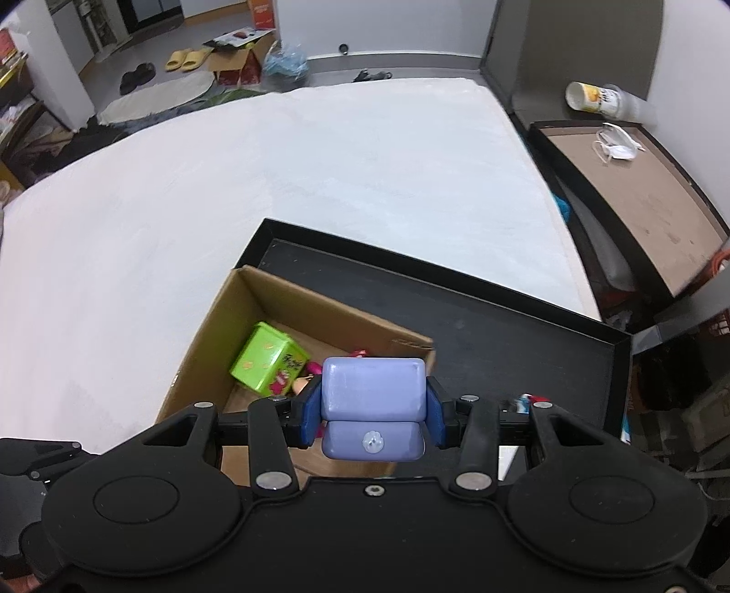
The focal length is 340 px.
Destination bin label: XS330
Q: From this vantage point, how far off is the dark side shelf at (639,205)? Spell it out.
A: Forty-four centimetres
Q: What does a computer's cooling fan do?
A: It moves air through the computer to carry heat away from its parts.
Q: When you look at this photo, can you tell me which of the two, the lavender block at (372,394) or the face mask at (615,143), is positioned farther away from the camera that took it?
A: The face mask
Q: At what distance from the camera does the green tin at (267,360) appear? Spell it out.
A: Twenty-five centimetres
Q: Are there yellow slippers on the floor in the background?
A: Yes, there are.
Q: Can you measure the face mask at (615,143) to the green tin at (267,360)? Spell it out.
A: Seventy centimetres
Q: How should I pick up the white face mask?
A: Lift it gently by its ear loops.
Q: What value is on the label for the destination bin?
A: The destination bin's label reads XS330.
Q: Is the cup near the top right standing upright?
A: No, it's on its side.
